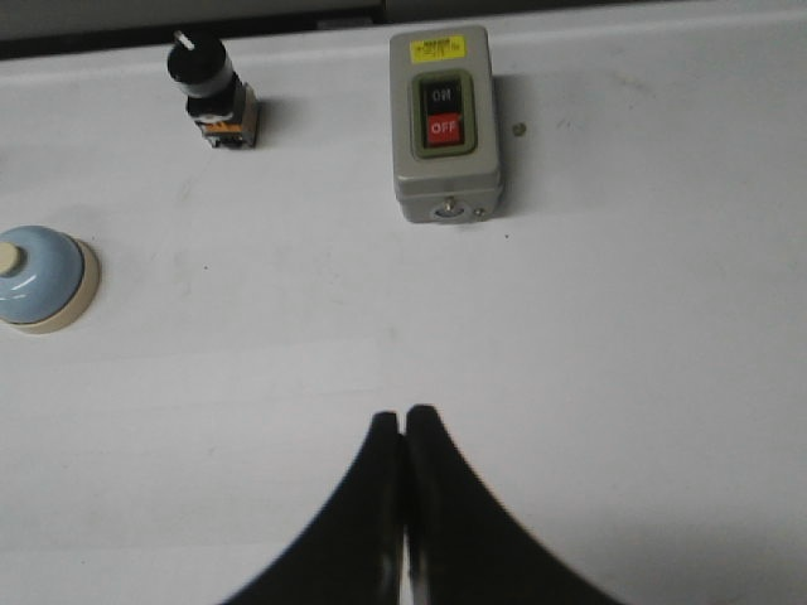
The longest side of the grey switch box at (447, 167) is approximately eleven centimetres.
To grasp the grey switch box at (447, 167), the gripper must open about six centimetres.
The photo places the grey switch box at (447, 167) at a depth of thirty-three centimetres.
